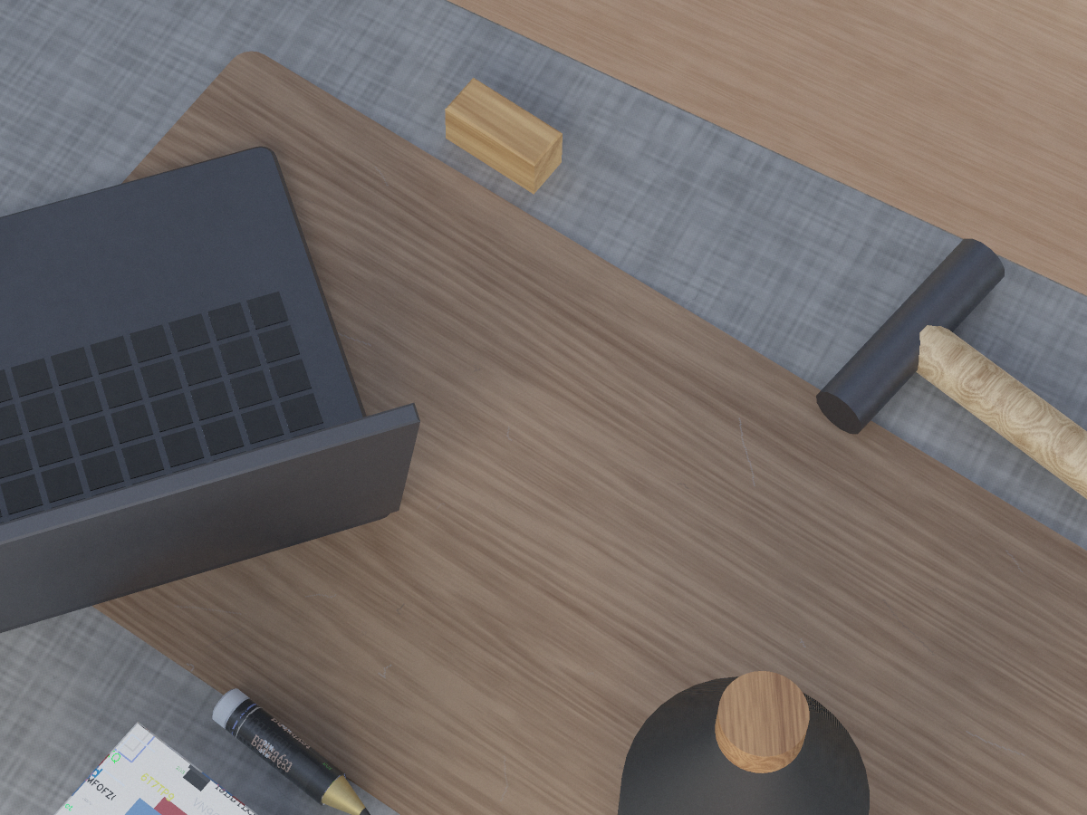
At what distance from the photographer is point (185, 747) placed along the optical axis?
4.121ft

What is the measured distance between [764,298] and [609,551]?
155 millimetres

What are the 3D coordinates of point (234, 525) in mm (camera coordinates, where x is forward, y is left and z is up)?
(1205, 131, -50)

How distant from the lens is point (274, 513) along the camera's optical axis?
120.8 cm

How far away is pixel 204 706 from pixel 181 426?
134mm

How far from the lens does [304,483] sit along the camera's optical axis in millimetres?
1164

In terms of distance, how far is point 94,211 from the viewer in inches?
53.66

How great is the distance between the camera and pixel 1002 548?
1303 mm

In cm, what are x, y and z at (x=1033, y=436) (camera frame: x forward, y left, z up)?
(130.4, -22.5, -1.3)

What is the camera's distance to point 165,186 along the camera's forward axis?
53.93 inches

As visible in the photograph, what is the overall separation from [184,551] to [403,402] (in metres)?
0.152

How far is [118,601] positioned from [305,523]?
0.325 feet

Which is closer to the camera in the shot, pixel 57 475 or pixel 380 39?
pixel 57 475

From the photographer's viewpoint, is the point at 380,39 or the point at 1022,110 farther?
the point at 1022,110

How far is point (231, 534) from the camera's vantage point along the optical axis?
1224mm

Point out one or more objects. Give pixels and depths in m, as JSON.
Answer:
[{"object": "block", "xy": [504, 135], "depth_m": 1.369}]

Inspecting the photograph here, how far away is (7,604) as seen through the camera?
1.215 metres

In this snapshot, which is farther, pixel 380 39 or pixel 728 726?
pixel 380 39
